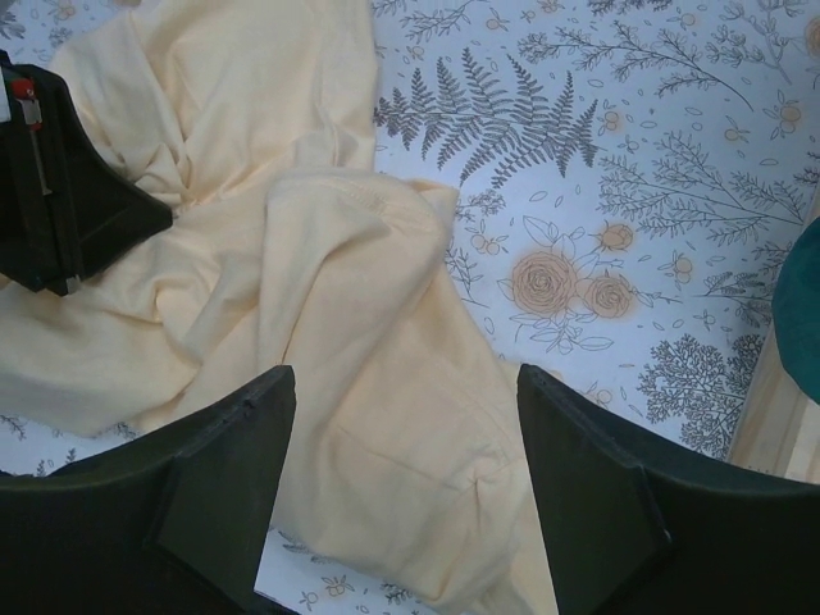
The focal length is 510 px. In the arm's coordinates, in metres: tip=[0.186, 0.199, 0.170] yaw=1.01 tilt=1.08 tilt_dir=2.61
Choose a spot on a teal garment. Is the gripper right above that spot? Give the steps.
Teal garment: pixel (796, 304)
Where the gripper would land: (421, 396)
Error right in the image ≈ 0.190 m
Error up in the image ≈ 0.045 m
Image right, in the arm's axes = (cos(yaw), sin(yaw)) = (cos(1.01), sin(1.01)) = (0.532, 0.847)
Image up, in the arm's axes = (-sin(yaw), cos(yaw)) = (-0.847, 0.532)
Move = error right × image right + error up × image up = 0.190 × (0.532, 0.847) + 0.045 × (-0.847, 0.532) = (0.063, 0.185) m
Target = tip + move = (0.186, 0.199) + (0.063, 0.185) = (0.249, 0.384) m
Distance to move = √(0.063² + 0.185²) = 0.195 m
Lined up (within 0.02 m)? 0.195 ≥ 0.02, so no
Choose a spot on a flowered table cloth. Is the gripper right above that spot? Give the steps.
Flowered table cloth: pixel (628, 146)
Where the gripper would land: (421, 396)
Error right in the image ≈ 0.135 m
Error up in the image ≈ 0.164 m
Image right, in the arm's axes = (cos(yaw), sin(yaw)) = (cos(1.01), sin(1.01)) = (0.532, 0.847)
Image up, in the arm's axes = (-sin(yaw), cos(yaw)) = (-0.847, 0.532)
Move = error right × image right + error up × image up = 0.135 × (0.532, 0.847) + 0.164 × (-0.847, 0.532) = (-0.067, 0.202) m
Target = tip + move = (0.186, 0.199) + (-0.067, 0.202) = (0.119, 0.401) m
Distance to move = √((-0.067)² + 0.202²) = 0.213 m
Lined up (within 0.02 m)? 0.213 ≥ 0.02, so no
